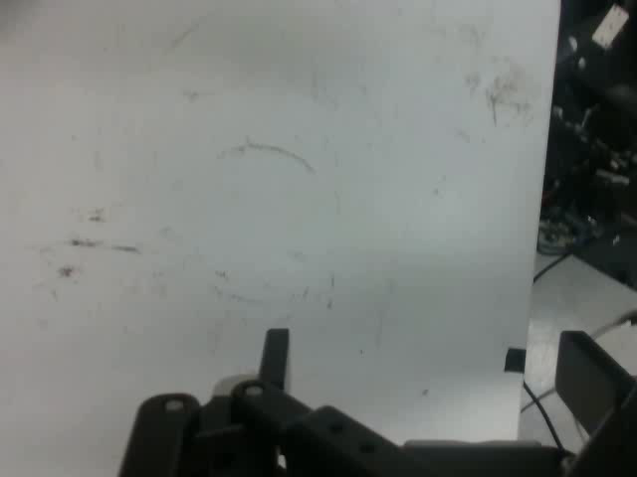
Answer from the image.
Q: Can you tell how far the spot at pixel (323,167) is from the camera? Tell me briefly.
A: Roughly 16.9 inches from the viewpoint.
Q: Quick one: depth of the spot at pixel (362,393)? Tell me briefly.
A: 17.7 inches, roughly.
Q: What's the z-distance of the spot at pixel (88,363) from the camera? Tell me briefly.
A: Somewhere near 17.4 inches.
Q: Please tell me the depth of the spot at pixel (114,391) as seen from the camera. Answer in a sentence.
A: The depth is 17.6 inches.
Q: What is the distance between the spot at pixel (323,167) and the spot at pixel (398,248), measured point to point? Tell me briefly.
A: roughly 3.2 inches
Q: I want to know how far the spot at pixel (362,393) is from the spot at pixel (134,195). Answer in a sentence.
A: I get 8.7 inches.
